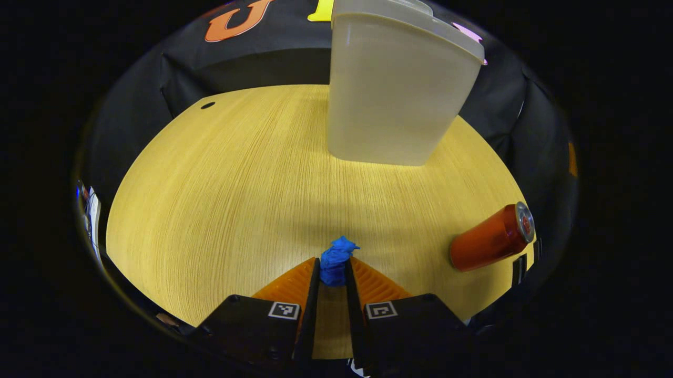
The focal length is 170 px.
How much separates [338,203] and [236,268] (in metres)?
0.160

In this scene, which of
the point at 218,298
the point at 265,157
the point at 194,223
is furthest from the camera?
the point at 265,157

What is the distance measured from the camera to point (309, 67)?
1.456 ft

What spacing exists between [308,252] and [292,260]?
21mm

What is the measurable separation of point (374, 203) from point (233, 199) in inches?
7.75

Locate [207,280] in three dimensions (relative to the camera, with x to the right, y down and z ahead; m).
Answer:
(-0.158, 0.125, 0.133)

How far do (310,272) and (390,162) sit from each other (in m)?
0.228

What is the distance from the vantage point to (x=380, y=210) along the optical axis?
0.217 m

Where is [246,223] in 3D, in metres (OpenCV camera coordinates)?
(-0.112, 0.046, 0.188)

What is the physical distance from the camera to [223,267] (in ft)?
0.489

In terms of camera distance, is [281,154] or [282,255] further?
[281,154]

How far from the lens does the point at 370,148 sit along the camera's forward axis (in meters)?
0.243

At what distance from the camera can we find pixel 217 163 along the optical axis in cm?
24.2

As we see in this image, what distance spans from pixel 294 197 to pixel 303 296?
0.513ft

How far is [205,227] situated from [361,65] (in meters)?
0.293

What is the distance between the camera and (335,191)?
9.01 inches

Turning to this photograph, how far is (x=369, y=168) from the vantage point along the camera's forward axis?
0.261 meters

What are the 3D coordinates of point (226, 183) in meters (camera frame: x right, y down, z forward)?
(-0.166, -0.014, 0.220)

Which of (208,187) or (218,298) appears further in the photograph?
(208,187)

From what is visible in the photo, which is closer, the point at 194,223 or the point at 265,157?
the point at 194,223

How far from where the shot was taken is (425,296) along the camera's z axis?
0.062m

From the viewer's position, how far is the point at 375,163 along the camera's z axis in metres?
0.269

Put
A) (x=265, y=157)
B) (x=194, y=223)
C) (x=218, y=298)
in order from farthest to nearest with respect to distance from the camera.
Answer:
(x=265, y=157) > (x=194, y=223) > (x=218, y=298)
